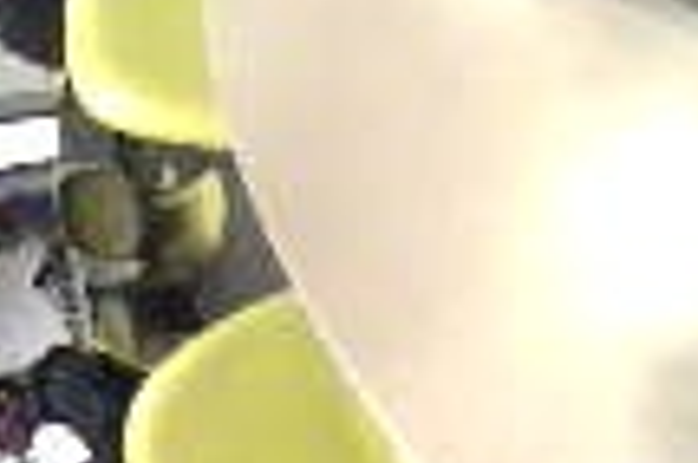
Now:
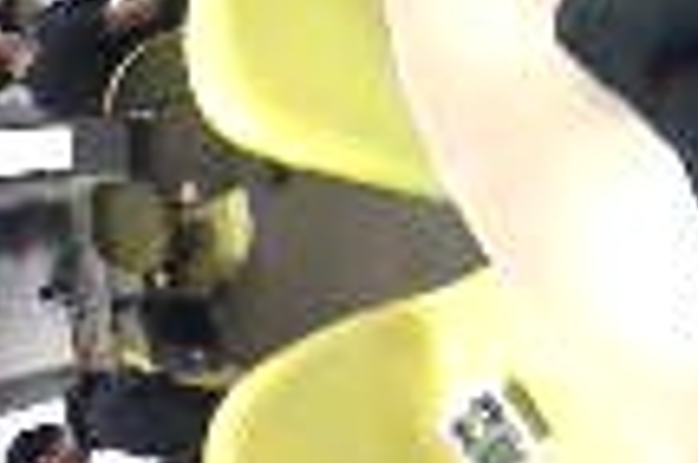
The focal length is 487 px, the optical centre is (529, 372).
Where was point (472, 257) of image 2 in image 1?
hidden
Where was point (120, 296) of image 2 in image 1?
[97, 286]
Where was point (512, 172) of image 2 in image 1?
[274, 116]
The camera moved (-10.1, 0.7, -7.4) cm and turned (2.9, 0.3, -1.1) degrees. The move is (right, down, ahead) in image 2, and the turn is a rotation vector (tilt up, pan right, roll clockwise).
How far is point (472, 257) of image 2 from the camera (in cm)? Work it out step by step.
Match in image 1: hidden, so can't triangulate
Depth by eye ≈ 139.9 cm
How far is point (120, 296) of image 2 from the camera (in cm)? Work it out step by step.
Match in image 1: (97, 286)
Lens distortion: too large to triangulate
Depth by eye ≈ 244.4 cm
